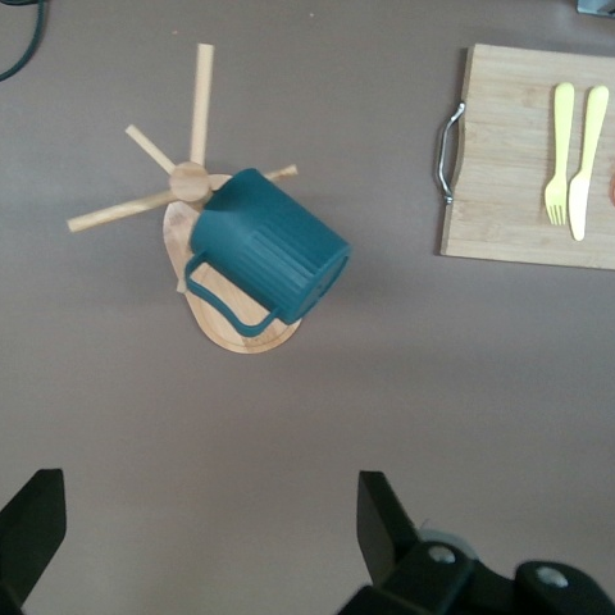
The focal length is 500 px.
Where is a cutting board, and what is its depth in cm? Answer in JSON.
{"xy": [496, 221], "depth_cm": 58.8}
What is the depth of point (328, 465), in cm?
64.5
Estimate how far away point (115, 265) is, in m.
0.596
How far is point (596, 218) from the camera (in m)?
0.592
